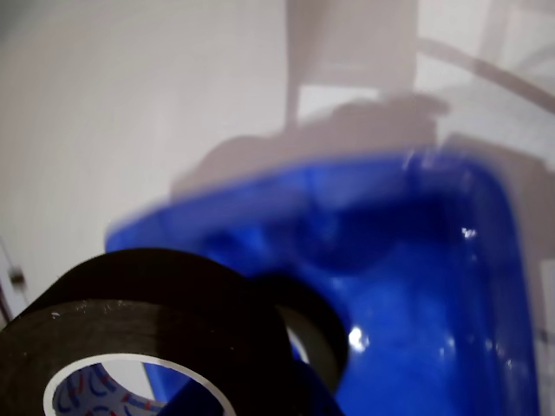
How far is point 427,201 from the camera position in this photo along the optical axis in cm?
12.0

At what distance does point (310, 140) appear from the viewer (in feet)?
0.453

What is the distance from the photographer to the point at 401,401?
0.162 m

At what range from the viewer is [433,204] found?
0.119 m

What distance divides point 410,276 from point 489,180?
2.67 inches

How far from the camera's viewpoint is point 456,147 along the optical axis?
10.9 centimetres

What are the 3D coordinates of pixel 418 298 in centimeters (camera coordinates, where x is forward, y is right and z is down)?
(13.7, 9.4, 5.8)

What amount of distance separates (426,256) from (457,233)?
2.1 centimetres

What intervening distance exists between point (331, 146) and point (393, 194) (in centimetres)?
4.6

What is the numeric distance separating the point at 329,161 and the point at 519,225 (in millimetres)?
101

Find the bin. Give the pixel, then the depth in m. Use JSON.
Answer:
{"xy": [416, 287], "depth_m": 0.135}

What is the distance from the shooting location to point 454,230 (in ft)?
0.389

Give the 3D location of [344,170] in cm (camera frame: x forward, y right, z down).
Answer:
(13.3, 4.6, -2.3)

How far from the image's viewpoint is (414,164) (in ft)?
0.384

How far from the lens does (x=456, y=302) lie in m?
0.129
